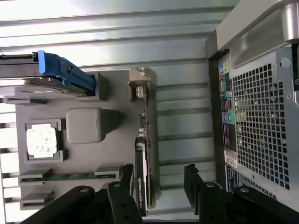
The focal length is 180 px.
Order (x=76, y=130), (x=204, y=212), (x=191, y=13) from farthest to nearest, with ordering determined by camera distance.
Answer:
1. (x=191, y=13)
2. (x=76, y=130)
3. (x=204, y=212)

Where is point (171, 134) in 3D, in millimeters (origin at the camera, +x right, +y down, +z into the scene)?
(35, 32, 293)

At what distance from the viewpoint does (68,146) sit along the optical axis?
0.285 meters

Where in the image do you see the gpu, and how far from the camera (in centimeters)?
[141, 179], 21.2 centimeters

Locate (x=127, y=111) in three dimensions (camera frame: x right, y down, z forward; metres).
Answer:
(-0.034, -0.004, 0.287)

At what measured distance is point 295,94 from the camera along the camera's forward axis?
0.140 meters

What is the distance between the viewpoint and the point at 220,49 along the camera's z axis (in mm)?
234

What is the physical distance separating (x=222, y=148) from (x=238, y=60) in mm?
130

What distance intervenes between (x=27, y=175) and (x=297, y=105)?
0.327 m

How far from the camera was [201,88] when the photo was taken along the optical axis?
29.2cm

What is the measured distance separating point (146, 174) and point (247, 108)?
0.138 m

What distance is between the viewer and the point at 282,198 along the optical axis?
162 mm

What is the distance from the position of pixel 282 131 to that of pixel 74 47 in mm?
295

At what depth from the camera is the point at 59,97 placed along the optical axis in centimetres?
25.2

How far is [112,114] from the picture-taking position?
0.835 ft

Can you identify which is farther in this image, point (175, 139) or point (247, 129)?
point (175, 139)

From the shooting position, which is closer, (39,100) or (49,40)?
(39,100)

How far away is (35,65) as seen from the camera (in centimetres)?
13.4
